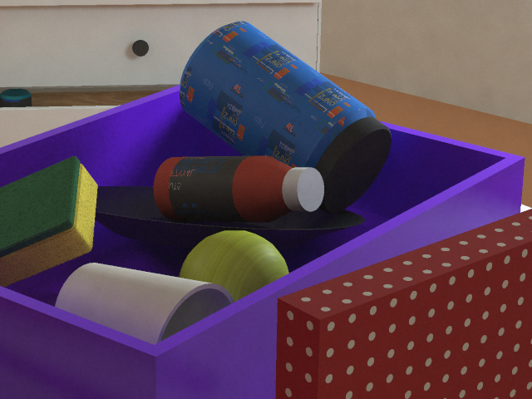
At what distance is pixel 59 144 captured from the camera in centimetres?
115.3

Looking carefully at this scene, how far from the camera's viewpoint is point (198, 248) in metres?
0.975

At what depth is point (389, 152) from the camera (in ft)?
3.867

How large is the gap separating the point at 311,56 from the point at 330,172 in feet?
5.170

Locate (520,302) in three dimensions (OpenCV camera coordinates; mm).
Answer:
(90, 36, 549)

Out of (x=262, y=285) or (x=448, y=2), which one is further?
(x=448, y=2)

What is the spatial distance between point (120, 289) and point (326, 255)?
0.423 ft

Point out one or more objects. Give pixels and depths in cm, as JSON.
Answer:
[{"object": "jar", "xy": [283, 111], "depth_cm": 110.7}]

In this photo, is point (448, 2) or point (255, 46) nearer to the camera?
point (255, 46)

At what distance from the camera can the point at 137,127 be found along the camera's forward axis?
4.004 ft

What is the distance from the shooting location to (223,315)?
869 millimetres

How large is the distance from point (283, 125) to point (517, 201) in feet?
0.586

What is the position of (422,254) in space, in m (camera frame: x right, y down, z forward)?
(0.053, 0.019, 0.530)

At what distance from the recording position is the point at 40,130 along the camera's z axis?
254.9 cm

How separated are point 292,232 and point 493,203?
16.6 centimetres

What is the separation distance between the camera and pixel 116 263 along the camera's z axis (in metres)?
1.109

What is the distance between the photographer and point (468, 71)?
3970 mm

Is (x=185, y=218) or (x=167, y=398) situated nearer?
(x=167, y=398)
